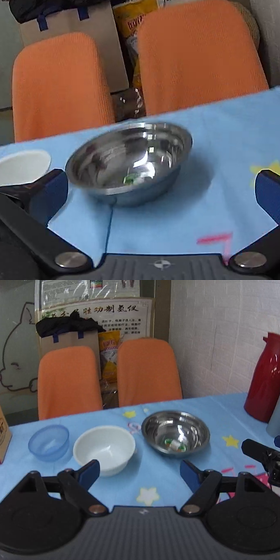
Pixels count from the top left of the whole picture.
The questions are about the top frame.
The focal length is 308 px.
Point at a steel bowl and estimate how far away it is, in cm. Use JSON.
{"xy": [129, 161], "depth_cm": 36.4}
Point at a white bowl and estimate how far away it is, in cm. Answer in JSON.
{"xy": [11, 171], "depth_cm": 37.4}
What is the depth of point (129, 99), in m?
1.196
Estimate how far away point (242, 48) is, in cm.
92.1
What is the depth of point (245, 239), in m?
0.229
